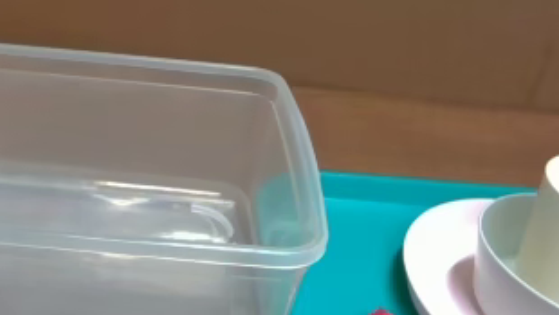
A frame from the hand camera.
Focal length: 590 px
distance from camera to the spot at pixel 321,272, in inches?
The depth is 15 in.
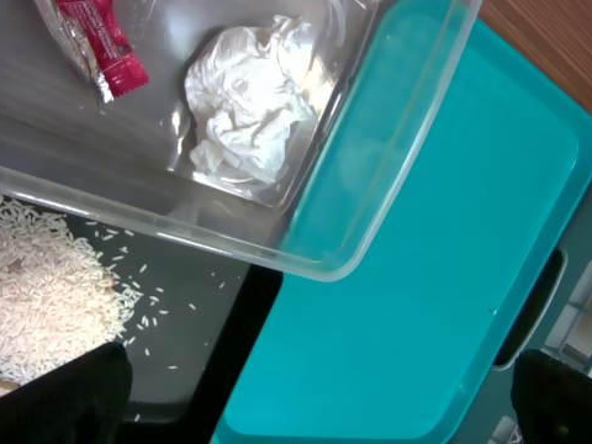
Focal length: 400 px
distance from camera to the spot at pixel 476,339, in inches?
The depth is 17 in.
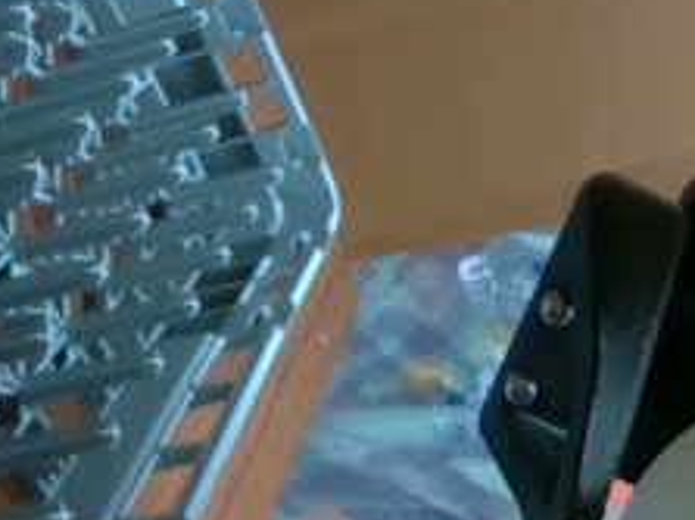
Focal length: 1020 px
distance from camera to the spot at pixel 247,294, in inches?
The depth is 26 in.
